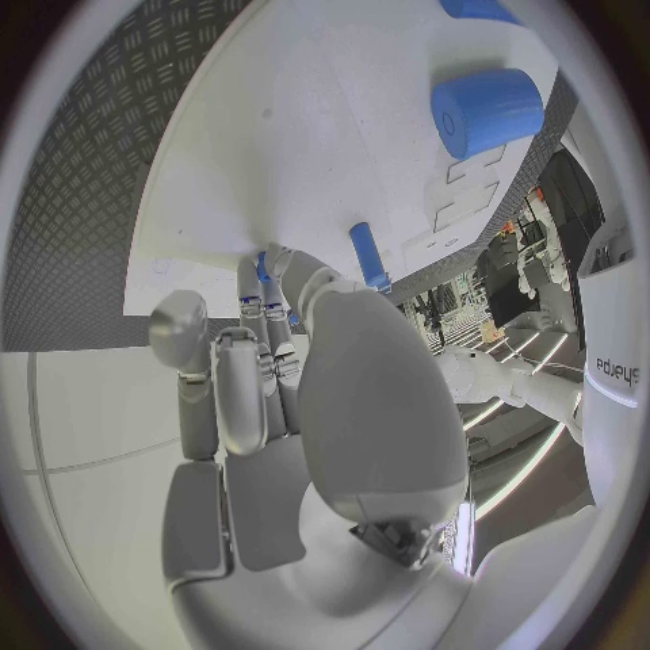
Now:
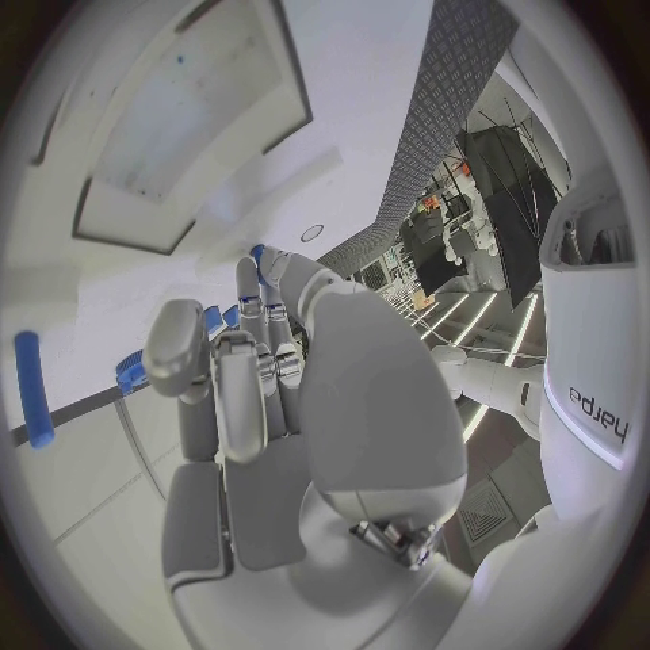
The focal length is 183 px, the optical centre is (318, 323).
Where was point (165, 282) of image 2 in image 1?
[401, 238]
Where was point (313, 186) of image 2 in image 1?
[470, 214]
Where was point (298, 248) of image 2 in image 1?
[442, 246]
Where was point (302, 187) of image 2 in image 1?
[467, 213]
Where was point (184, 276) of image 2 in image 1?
[407, 240]
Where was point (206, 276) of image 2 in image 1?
[409, 245]
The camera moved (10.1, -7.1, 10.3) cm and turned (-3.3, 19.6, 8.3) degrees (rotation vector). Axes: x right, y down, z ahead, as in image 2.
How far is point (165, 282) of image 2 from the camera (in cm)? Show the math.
Match in image 1: (401, 238)
Lens distortion: too large to triangulate
Depth by eye ≈ 8.3 cm
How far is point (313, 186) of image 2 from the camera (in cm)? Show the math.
Match in image 1: (470, 214)
Lens distortion: too large to triangulate
Depth by eye ≈ 9.1 cm
